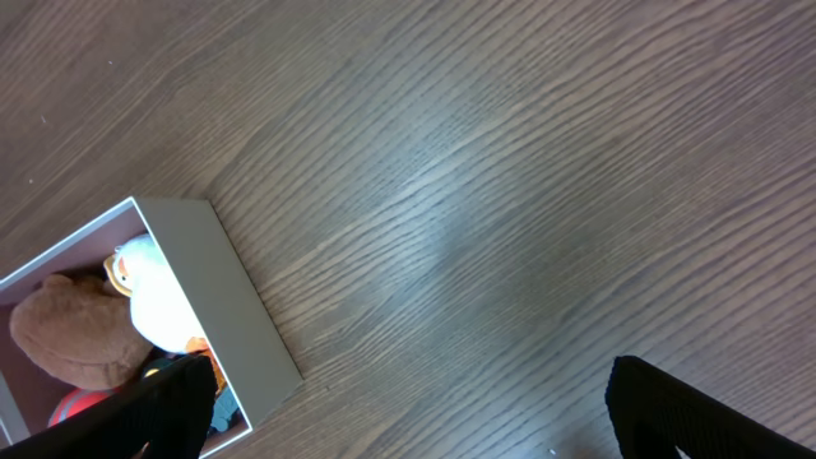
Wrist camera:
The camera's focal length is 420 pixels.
(1) Should the jaws be shifted right to match up with the brown plush? Reply YES or NO.
Solution: NO
(2) Would moving the gripper 6 inches in its pointing direction leave it still before the brown plush? Reply YES or NO.
Solution: YES
